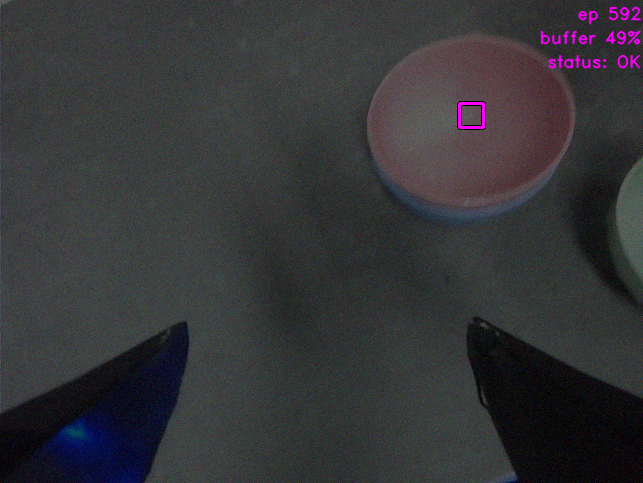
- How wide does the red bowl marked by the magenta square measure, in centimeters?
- 16.2 centimetres
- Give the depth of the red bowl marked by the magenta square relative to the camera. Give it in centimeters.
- 42.6 centimetres
